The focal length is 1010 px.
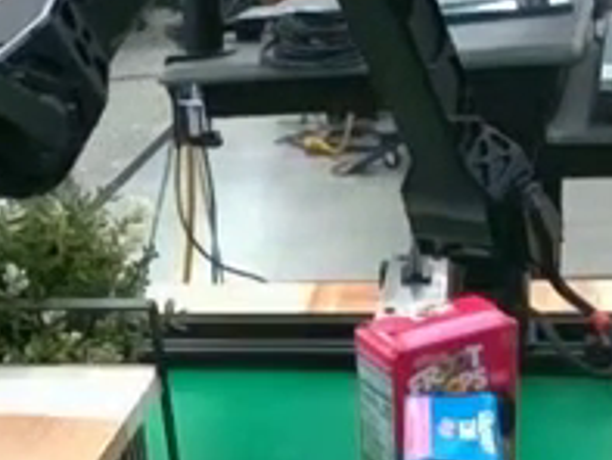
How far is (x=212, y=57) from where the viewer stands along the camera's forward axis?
127.1cm

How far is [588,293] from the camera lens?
0.851 meters

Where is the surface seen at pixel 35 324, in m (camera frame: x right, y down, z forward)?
(-0.135, 0.046, 0.489)

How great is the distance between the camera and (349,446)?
0.665 meters

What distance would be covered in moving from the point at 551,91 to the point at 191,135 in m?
0.430

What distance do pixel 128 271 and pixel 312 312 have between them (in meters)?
0.328

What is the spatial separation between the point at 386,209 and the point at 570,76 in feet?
7.945

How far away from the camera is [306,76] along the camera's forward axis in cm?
118.1

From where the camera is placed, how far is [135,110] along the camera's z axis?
4.974 meters

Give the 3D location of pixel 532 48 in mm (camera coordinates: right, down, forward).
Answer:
(227, -185, 1147)

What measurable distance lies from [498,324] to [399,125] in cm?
16.0

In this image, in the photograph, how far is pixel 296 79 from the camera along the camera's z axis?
118.3 centimetres

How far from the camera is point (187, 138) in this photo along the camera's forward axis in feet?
4.300

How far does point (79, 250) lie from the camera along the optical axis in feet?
1.682

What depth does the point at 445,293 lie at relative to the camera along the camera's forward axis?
2.541 ft

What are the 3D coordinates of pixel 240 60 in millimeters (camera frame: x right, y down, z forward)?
(-84, -201, 1255)
